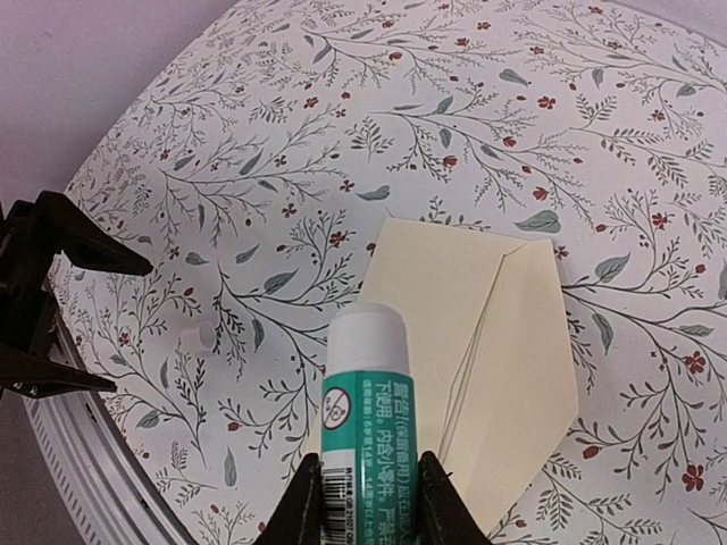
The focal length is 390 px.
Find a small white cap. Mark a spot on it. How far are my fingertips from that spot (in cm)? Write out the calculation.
Where the fingertips would meet: pixel (370, 468), depth ≈ 9.3 cm
Small white cap: pixel (367, 334), depth ≈ 9.5 cm
Forward = object depth - fingertip depth = 9.5 - 9.3 = 0.2 cm
Right of the fingertips ≈ -0.1 cm
Down from the fingertips ≈ -3.7 cm
Total distance = sqrt(forward^2 + right^2 + down^2) = sqrt(0.2^2 + (-0.1)^2 + (-3.7)^2) = 3.7 cm
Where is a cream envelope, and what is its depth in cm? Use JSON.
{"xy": [478, 298], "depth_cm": 25.0}
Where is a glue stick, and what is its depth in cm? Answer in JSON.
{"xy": [369, 474], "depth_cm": 7.6}
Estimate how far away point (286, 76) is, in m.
0.419
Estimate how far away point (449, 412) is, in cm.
22.7
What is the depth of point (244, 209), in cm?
34.8
